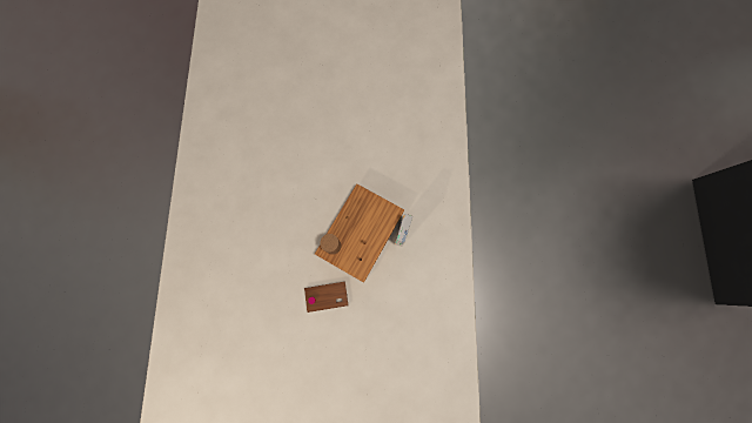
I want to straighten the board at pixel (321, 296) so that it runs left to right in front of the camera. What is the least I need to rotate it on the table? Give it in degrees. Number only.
9
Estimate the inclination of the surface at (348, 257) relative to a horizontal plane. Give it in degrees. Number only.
0
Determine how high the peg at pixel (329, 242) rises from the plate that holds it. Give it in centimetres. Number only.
5.2
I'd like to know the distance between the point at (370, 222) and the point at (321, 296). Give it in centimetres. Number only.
16.9
